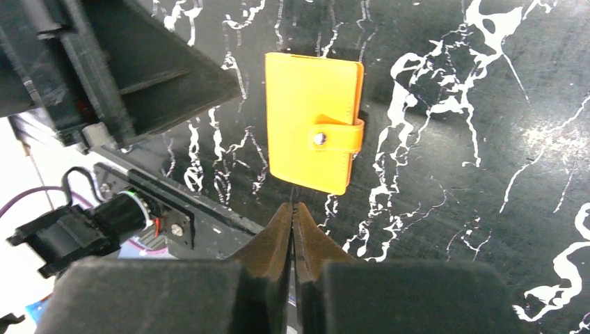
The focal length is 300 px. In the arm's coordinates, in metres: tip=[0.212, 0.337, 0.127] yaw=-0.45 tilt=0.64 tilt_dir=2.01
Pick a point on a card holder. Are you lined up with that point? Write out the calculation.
Card holder: at (314, 85)
Where the gripper would land if lowered straight down: (354, 143)
Gap right in the image ≈ -0.033 m
Gap up in the image ≈ 0.039 m
Image right, in the arm's axes = (cos(yaw), sin(yaw)) = (cos(-0.45), sin(-0.45)) = (0.900, -0.435)
Image up, in the arm's axes = (-sin(yaw), cos(yaw)) = (0.435, 0.900)
Move = gap right × image right + gap up × image up = -0.033 × (0.900, -0.435) + 0.039 × (0.435, 0.900) = (-0.013, 0.049) m
Target = tip + move = (0.212, 0.337) + (-0.013, 0.049) = (0.199, 0.386) m
Length of the move = √((-0.013)² + 0.049²) = 0.051 m
Lined up (within 0.02 m)? 0.051 ≥ 0.02, so no
